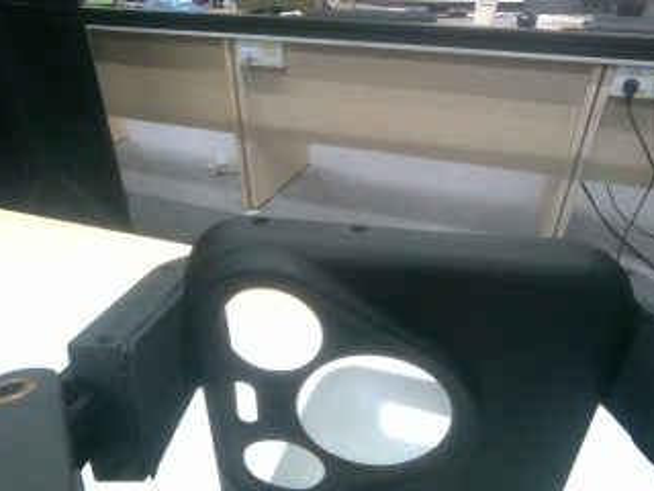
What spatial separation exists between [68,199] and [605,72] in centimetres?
168.1

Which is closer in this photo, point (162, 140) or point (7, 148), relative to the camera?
point (7, 148)

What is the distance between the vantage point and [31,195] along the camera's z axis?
1.462m

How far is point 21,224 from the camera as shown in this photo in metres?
0.550

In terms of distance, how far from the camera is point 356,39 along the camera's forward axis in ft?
3.423

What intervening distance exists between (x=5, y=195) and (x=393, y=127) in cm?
127.3

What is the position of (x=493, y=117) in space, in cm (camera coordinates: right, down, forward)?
(54.2, -41.5, 141.6)

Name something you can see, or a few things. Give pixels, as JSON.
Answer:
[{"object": "bin", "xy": [375, 404]}]

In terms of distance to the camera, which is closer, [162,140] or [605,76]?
[605,76]

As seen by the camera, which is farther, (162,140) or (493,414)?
(162,140)

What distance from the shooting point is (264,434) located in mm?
91

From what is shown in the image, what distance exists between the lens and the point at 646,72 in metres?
1.158

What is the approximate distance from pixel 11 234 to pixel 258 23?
79.4 cm

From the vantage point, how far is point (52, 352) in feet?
1.129

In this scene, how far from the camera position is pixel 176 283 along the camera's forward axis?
8.6 centimetres

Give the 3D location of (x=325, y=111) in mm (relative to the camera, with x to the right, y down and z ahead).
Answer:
(-1, -476, 1582)

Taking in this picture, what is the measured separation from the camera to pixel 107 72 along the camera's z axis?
1773 millimetres

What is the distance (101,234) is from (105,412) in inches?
20.22
